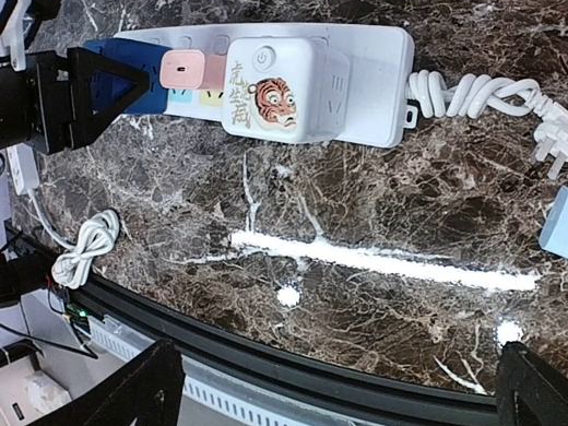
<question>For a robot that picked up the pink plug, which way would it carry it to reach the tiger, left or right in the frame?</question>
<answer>right</answer>
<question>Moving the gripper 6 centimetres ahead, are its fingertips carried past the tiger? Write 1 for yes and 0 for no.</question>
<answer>0</answer>
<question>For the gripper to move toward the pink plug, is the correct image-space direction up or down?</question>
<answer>up</answer>
